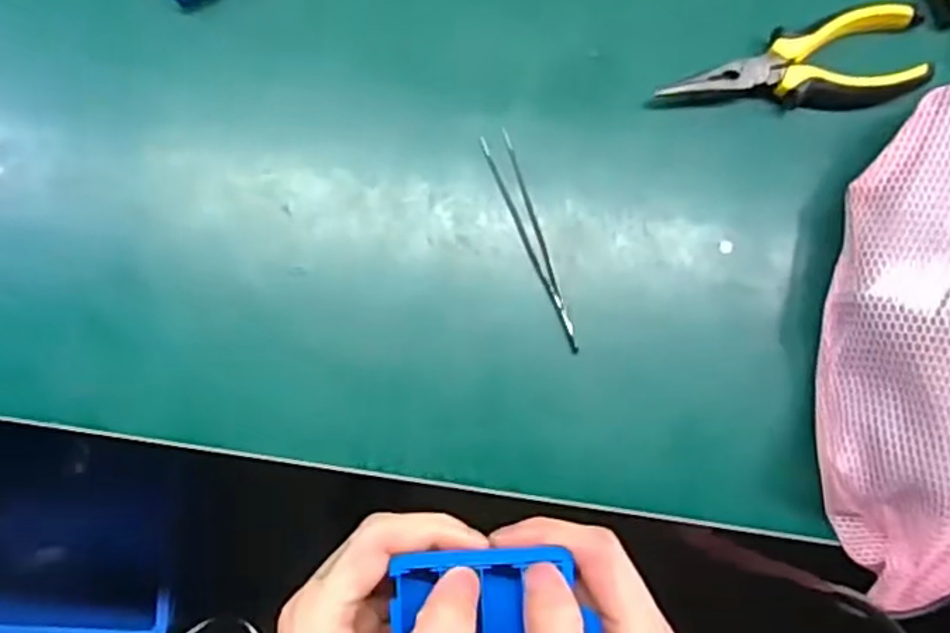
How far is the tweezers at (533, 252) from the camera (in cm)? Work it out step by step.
Opposite edges: (489, 143), (571, 353)
Actual size across the view ≈ 13.0 cm
Size in pixels = √((571 − 489)² + (353 − 143)²) = 225 px
Focal length ≈ 820 px
Distance = focal length × actual size / size in pixels = 820 × 13.0 / 225 = 47.4 cm
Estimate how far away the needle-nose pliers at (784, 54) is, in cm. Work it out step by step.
Opposite edges: (651, 102), (918, 14)
Actual size across the view ≈ 16.4 cm
Size in pixels = √((918 − 651)² + (102 − 14)²) = 281 px
Distance = focal length × actual size / size in pixels = 820 × 16.4 / 281 = 47.9 cm
